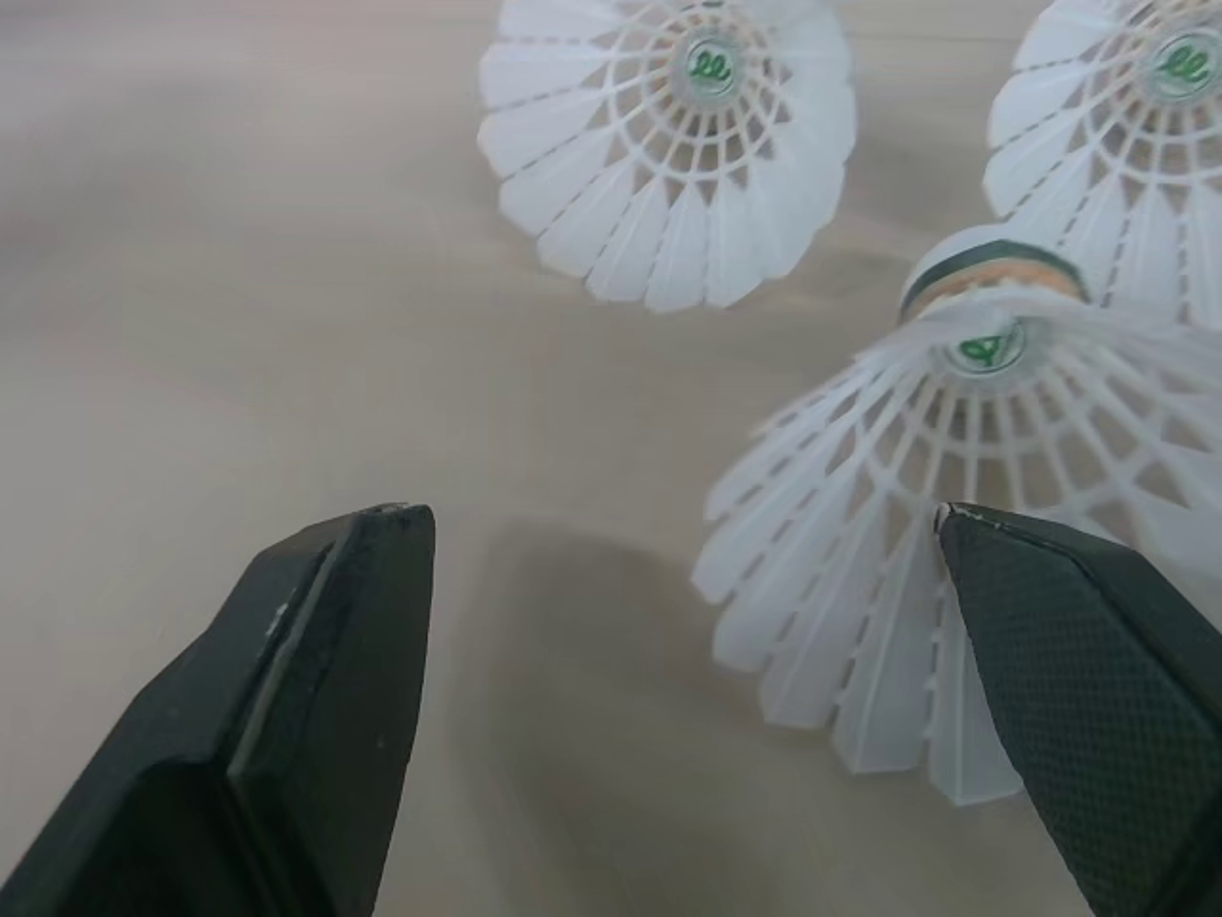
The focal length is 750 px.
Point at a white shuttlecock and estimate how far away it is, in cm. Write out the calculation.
Pixel: (669, 138)
Opposite edges: (487, 155), (846, 155)
Size in the image = 846 − 487 = 359 px
True size ≈ 7.1 cm
Distance = focal length × true size ÷ size in the image = 750 × 7.1 ÷ 359 = 14.8 cm
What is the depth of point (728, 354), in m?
0.138
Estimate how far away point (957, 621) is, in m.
0.097
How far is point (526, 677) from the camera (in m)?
0.102
